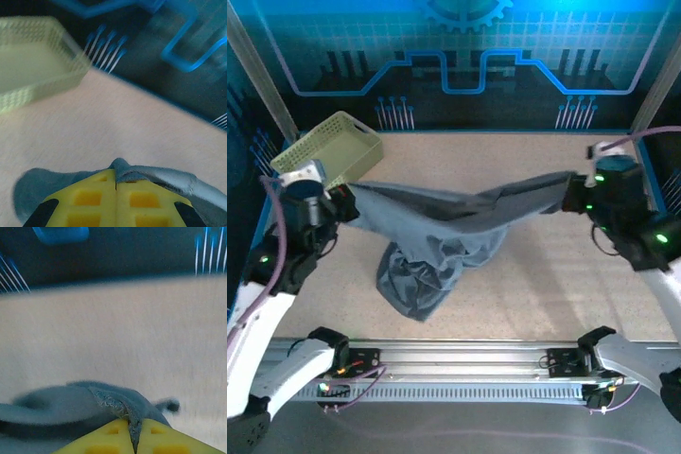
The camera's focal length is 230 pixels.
From this vantage point, how far off is pixel 60,259, in millimeters? Roughly is fine. Leave out the unit.
=> 644
camera to pixel 174,387 distance pls
In millimeters, please. Roughly is fine. Leave out the unit.
=> 458
closer one? pixel 206,362 / pixel 226,450
=> pixel 226,450
Which is nearest the camera out of pixel 36,292 and pixel 164,289?
=> pixel 164,289
Is pixel 135,345 more distant from the camera than 250 millimeters?
=> yes
How distant is pixel 164,289 from pixel 206,362, in millimeters? Roughly is fine. Leave out the unit.
=> 235
How far do you reckon pixel 135,345 is from pixel 60,259, in millimeters? Roughly is fine. Leave out the unit.
=> 319
